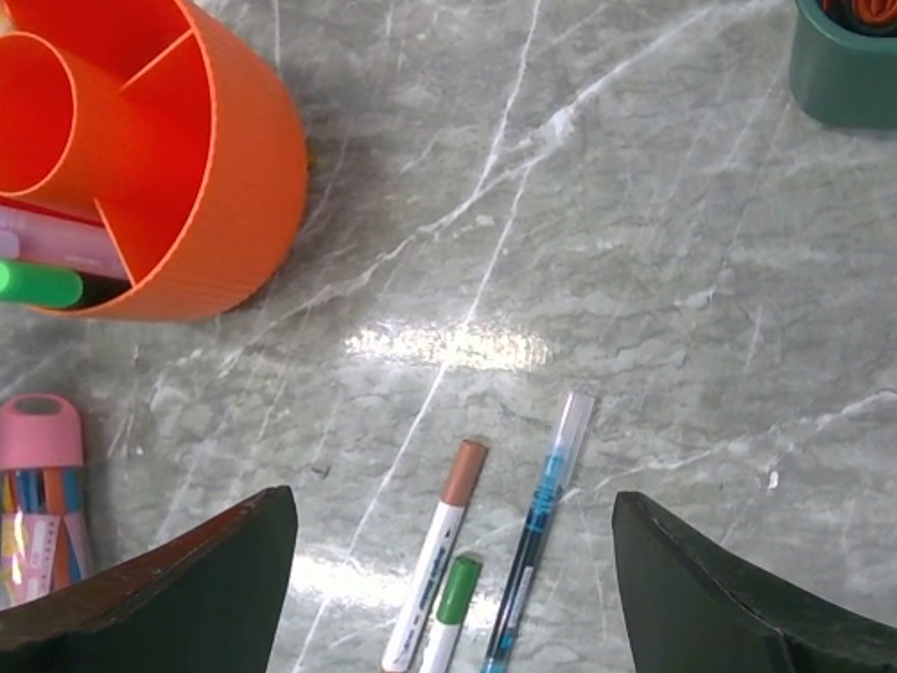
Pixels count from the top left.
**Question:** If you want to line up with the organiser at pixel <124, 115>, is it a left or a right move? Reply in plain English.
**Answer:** Measured against the claw, the organiser at pixel <124, 115> lies left.

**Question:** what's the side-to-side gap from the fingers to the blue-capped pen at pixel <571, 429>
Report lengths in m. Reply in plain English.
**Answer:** Seen from the wrist camera, the blue-capped pen at pixel <571, 429> is offset from the fingertips by 0.048 m right.

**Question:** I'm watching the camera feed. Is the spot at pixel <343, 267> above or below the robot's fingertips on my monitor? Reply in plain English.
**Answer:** The spot at pixel <343, 267> appears above the robot's fingertips in the picture.

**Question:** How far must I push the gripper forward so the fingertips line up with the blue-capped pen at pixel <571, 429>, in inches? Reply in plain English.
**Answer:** Moving straight along its axis, the tool tip reaches the level of the blue-capped pen at pixel <571, 429> after 4.6 in.

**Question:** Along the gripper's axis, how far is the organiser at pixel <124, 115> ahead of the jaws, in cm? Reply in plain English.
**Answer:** In the gripper's forward direction, the gap from the tips to the organiser at pixel <124, 115> measures 18.8 cm.

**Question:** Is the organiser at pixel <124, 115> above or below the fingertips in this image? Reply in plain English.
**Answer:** In the image, the organiser at pixel <124, 115> is above the fingertips.

